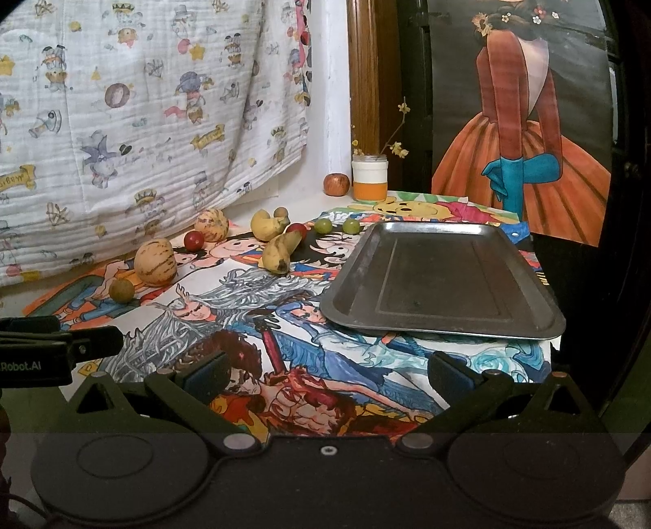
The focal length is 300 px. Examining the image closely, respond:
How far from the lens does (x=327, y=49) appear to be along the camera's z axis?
63.9 cm

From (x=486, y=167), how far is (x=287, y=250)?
0.746m

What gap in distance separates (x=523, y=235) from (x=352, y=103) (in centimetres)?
53.8

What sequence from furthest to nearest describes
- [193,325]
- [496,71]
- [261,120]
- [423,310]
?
[496,71] → [261,120] → [423,310] → [193,325]

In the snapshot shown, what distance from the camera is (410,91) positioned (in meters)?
0.783

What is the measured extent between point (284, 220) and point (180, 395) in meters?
0.345

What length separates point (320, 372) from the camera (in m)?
0.185

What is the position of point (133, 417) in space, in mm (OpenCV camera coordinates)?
(-44, 31, 53)

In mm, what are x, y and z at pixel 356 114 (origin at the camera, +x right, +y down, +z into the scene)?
(70, -424, 693)

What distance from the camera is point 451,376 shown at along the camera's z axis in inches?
4.00

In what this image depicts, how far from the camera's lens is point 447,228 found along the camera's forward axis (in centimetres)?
43.2

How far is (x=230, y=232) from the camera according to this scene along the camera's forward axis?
1.583 ft

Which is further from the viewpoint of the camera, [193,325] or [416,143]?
[416,143]

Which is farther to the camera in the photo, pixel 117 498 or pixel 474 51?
pixel 474 51

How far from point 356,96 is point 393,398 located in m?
0.739

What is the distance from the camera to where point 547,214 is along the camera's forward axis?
728mm

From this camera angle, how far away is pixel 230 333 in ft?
0.704

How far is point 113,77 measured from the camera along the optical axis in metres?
0.243

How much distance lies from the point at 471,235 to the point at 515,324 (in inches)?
9.14

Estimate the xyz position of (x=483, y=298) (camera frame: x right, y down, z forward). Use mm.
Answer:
(146, 16, 260)

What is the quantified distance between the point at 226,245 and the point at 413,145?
703 millimetres

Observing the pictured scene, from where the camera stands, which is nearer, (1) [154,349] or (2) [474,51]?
(1) [154,349]

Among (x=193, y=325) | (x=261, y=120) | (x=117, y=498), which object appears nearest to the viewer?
(x=117, y=498)
